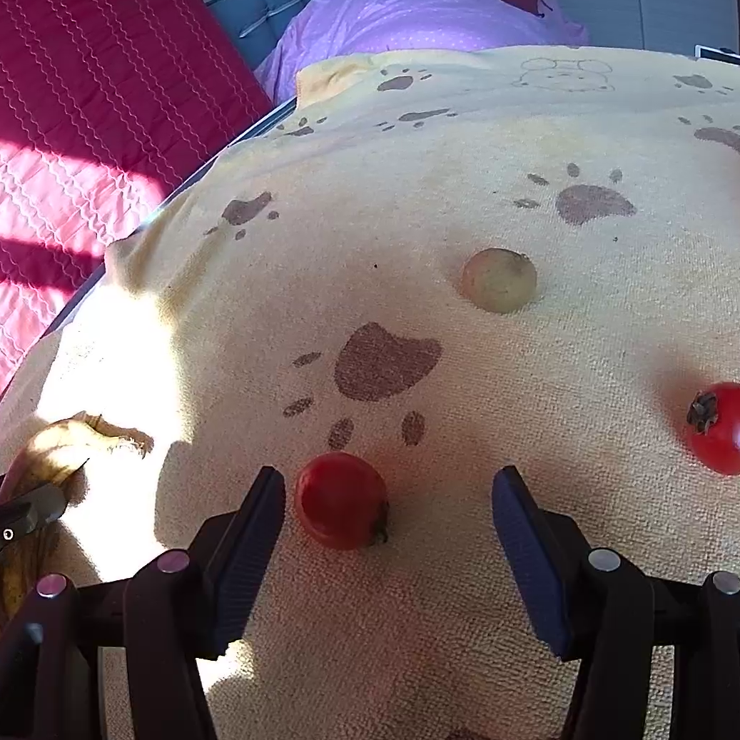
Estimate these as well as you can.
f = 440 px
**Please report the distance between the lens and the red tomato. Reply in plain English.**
The range from the camera to the red tomato is 12.2 centimetres.

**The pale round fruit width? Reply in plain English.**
The span of the pale round fruit from edge to edge is 3.1 centimetres.

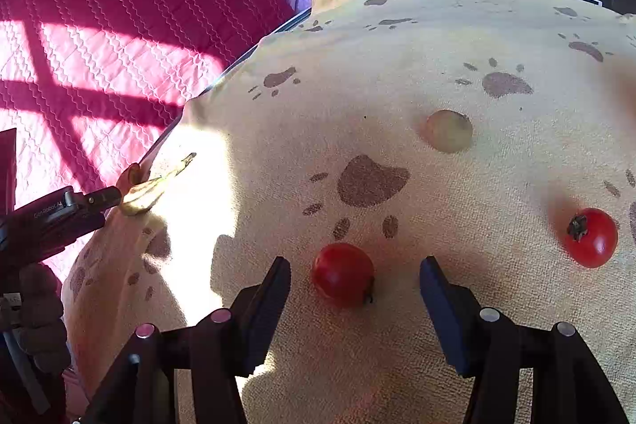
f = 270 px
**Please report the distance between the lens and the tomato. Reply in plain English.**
The range from the camera to the tomato is 11.4 centimetres.

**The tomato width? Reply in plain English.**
The span of the tomato from edge to edge is 2.9 centimetres.

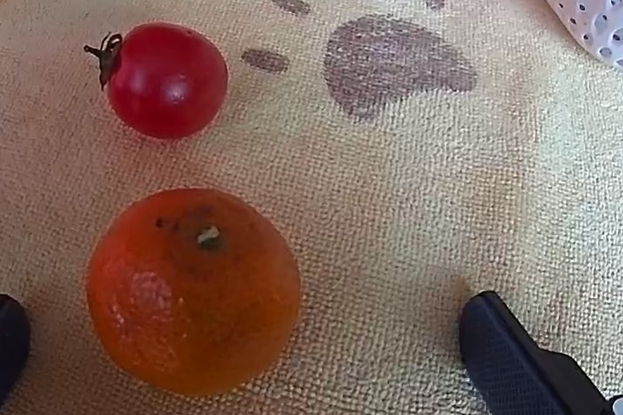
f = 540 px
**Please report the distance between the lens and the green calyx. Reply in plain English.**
The range from the camera to the green calyx is 12.6 centimetres.

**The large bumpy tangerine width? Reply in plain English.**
The span of the large bumpy tangerine from edge to edge is 3.9 centimetres.

